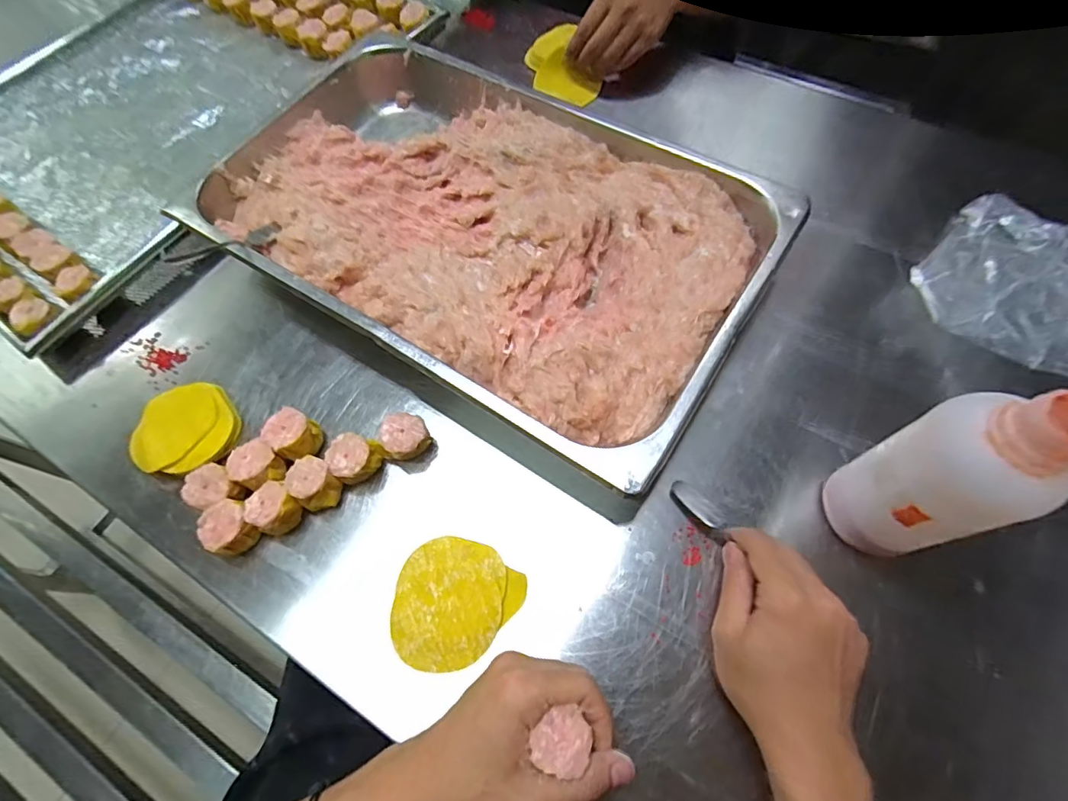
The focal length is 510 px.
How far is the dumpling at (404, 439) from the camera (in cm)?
43.0
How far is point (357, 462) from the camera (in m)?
0.41
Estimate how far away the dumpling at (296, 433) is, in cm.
43.5
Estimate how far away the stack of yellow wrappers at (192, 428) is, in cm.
45.1
